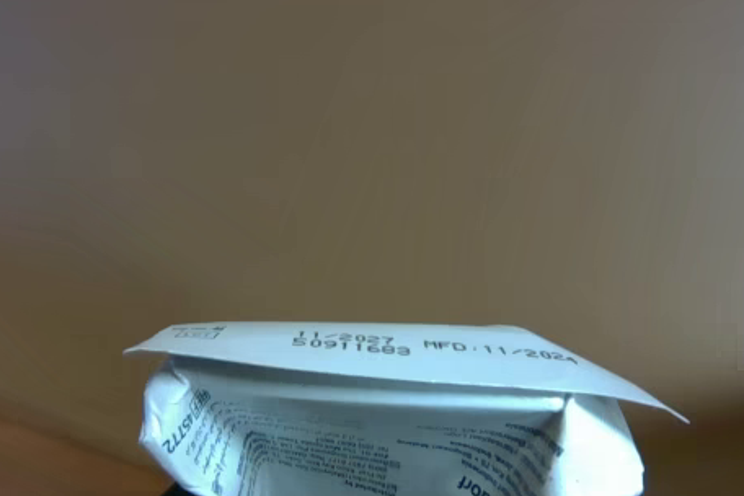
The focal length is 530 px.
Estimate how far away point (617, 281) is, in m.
0.317
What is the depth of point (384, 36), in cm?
19.3
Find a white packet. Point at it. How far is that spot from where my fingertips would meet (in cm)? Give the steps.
Where the fingertips would meet: at (377, 455), depth ≈ 9.5 cm
White packet: at (371, 439), depth ≈ 7.5 cm
Ahead = object depth - fingertip depth = 7.5 - 9.5 = -2.0 cm
Right of the fingertips ≈ -0.1 cm
Down from the fingertips ≈ -0.9 cm
Distance = √(ahead² + right² + down²) = √((-2.0)² + (-0.1)² + (-0.9)²) = 2.2 cm
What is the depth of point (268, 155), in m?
0.226
